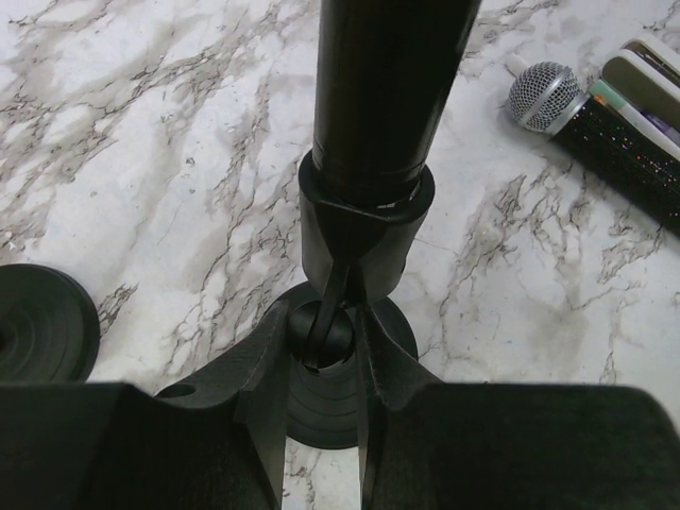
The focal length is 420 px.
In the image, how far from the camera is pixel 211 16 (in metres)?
0.36

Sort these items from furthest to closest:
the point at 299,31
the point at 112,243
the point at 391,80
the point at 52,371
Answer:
the point at 299,31 → the point at 112,243 → the point at 52,371 → the point at 391,80

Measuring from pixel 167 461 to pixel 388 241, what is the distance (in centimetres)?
8.8

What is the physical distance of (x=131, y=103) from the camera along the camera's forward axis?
33.4 centimetres

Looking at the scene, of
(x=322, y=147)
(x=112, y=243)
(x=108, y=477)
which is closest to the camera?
(x=108, y=477)

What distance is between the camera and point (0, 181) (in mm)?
310

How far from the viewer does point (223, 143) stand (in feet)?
1.07

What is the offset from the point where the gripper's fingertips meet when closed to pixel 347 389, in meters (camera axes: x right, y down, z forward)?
(0.010, 0.064, 0.117)

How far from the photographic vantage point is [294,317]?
5.23 inches

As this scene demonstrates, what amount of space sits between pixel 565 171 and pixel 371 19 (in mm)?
308

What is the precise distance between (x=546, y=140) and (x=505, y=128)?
1.41 inches

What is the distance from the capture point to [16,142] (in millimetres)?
319

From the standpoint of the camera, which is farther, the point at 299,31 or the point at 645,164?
the point at 299,31

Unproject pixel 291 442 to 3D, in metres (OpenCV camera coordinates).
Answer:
(-0.034, 0.119, 0.271)

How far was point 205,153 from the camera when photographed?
0.33 meters

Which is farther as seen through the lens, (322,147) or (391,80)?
(322,147)

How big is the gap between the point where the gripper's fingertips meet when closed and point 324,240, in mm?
34

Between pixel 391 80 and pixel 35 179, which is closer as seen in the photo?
pixel 391 80

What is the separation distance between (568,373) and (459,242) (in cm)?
12.0

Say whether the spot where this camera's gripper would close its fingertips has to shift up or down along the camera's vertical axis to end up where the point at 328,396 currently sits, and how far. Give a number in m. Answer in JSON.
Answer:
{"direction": "down", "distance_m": 0.068}

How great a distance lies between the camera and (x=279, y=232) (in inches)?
12.22

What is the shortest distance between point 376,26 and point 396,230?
0.176 ft

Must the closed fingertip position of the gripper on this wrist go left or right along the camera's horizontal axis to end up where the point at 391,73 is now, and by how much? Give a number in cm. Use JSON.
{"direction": "right", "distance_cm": 1.7}

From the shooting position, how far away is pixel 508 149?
340 mm

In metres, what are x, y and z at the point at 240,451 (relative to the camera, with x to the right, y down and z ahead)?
(-0.017, 0.032, 0.069)

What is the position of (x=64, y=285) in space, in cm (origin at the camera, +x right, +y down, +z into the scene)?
(-18.8, 1.7, 27.7)

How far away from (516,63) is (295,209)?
0.762 ft
